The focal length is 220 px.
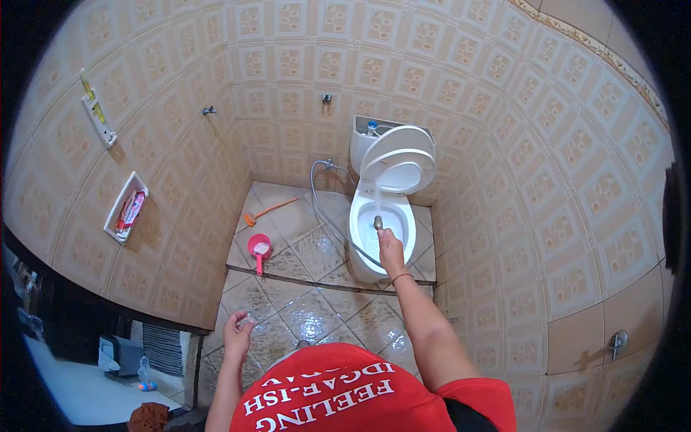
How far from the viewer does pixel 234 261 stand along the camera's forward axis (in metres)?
1.32

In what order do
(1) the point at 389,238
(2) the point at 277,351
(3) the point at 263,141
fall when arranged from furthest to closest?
(3) the point at 263,141, (2) the point at 277,351, (1) the point at 389,238

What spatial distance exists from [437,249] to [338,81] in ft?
4.17

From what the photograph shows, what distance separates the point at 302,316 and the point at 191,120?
1.23 m

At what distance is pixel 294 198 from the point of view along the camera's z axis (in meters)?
1.64

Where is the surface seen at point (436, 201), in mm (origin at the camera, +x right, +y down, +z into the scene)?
(740, -124, 1617)

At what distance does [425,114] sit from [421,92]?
0.461 ft

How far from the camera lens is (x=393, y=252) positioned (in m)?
0.56

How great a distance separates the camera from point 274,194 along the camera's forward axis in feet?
5.39

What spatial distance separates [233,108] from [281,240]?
913 millimetres

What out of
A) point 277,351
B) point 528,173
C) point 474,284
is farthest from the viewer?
point 277,351

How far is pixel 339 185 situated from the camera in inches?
64.52

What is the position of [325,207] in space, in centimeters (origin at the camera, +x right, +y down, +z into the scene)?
(-12.1, -8.0, 167.0)

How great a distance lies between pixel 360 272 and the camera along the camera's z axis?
3.842 feet

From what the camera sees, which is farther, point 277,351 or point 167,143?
point 277,351

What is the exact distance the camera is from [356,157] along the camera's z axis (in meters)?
1.07

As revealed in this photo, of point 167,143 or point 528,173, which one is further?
point 528,173

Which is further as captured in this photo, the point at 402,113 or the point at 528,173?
the point at 402,113

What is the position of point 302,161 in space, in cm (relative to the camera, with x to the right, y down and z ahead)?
(-26.7, -38.3, 146.1)

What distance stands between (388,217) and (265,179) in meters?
1.02

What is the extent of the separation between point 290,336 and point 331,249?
25.02 inches

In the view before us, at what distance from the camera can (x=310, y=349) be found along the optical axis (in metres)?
0.41

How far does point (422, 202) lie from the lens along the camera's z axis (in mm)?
1763
